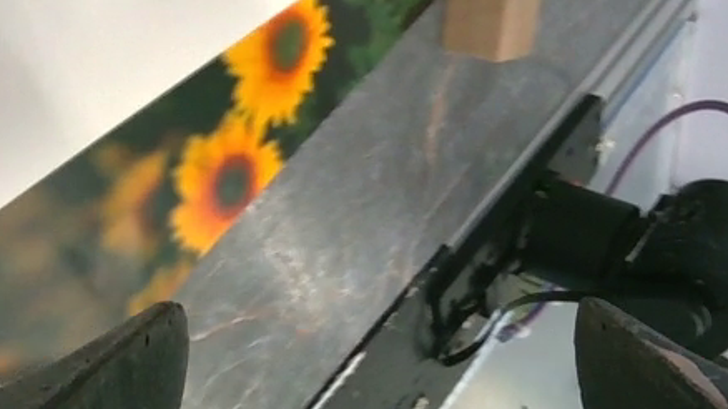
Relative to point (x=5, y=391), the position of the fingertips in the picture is higher.
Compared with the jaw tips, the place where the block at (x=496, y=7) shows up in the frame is higher.
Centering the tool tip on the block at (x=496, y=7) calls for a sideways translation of 4.8 cm right.
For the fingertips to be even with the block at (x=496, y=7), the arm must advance 17.6 cm.
